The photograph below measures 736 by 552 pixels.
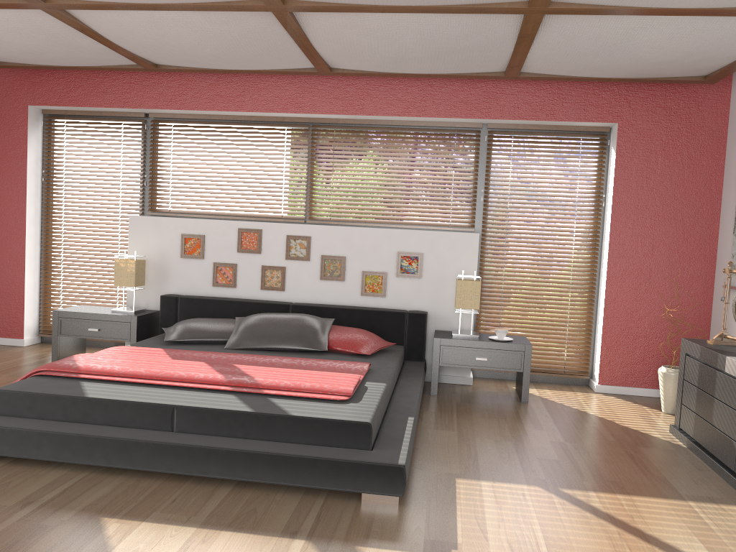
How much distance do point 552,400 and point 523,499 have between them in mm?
1955

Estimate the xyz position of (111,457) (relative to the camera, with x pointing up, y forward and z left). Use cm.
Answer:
(-80, 282, 114)

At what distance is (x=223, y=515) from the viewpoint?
99.6 inches

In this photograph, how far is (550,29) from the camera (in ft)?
12.0

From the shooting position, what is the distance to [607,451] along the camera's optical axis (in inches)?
141

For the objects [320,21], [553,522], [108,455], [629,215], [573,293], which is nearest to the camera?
[553,522]

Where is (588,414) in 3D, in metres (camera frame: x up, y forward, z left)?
(-0.95, 4.35, -1.50)

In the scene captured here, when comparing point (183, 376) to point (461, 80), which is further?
point (461, 80)

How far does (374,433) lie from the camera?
294cm

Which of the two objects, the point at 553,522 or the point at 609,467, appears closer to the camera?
the point at 553,522

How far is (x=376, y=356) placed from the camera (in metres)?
4.38

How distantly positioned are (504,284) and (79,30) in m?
3.60

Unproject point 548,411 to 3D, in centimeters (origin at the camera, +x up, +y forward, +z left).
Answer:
(-93, 437, -124)

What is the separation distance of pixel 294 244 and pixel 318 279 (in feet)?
1.13

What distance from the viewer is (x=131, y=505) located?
2575 mm

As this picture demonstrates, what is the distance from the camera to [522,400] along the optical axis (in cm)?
457

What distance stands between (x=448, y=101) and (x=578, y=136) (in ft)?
3.63

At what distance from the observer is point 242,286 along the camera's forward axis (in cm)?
525

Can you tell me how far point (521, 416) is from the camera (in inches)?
166

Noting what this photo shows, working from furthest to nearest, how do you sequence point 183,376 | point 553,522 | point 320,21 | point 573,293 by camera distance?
point 573,293
point 320,21
point 183,376
point 553,522

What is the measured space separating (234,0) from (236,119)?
78.5 inches

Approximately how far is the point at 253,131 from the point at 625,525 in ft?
13.6

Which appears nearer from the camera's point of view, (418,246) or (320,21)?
(320,21)
